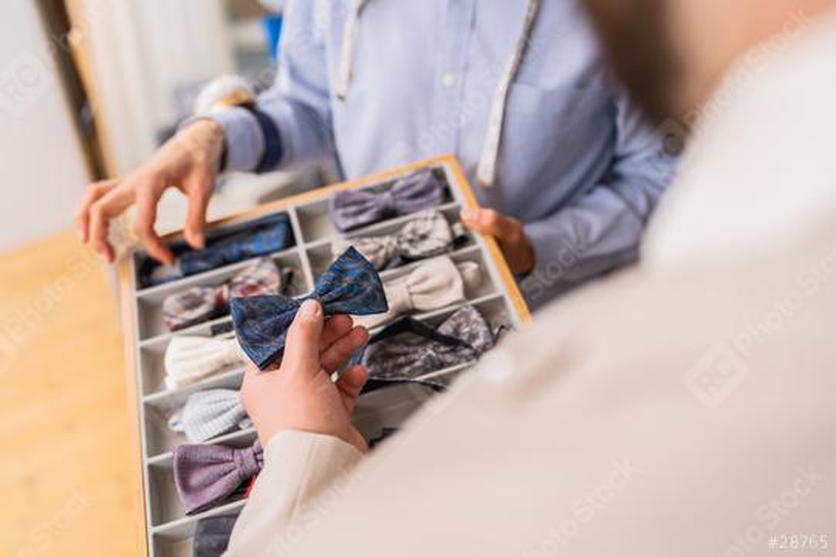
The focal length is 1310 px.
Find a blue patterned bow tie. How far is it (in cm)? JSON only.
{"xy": [282, 310], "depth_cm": 98.1}
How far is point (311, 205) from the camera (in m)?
1.18
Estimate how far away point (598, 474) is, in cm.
73.1
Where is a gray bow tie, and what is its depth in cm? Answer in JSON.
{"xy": [406, 242], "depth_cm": 112.2}
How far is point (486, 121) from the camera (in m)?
1.25
